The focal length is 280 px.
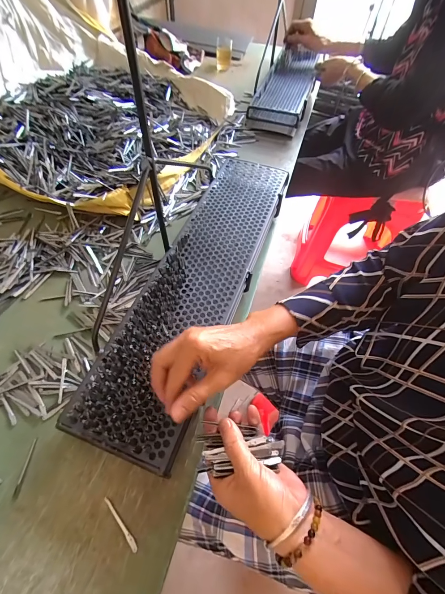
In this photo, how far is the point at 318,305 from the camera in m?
0.340

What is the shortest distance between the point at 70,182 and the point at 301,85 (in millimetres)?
790

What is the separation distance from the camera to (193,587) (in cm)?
75.4

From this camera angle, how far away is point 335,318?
34.8 centimetres

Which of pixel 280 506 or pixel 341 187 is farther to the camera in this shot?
pixel 341 187

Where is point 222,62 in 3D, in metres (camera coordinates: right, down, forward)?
(-0.001, -0.965, 1.165)

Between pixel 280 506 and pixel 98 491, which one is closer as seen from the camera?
pixel 280 506

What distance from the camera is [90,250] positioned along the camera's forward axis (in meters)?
0.566

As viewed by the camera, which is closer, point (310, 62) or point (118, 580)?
point (118, 580)

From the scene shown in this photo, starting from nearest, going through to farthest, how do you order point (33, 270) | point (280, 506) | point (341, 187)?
point (280, 506), point (33, 270), point (341, 187)

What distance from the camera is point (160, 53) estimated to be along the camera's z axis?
1.140 metres

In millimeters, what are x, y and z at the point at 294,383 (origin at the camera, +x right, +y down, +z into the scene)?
(124, 149, 490)

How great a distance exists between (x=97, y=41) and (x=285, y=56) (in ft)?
2.139

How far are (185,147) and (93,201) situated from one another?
1.078 ft

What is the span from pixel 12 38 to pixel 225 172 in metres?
0.877

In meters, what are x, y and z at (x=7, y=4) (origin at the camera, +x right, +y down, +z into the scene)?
(-0.660, -0.898, 0.870)

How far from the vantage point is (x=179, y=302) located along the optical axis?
0.432 metres

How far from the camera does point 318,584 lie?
22.8 centimetres

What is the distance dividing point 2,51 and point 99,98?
15.37 inches

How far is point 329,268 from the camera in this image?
117.0cm

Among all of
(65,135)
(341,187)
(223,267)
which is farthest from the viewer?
(341,187)

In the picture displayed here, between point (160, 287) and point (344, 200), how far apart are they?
2.568 feet

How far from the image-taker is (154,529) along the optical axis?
33.4 centimetres
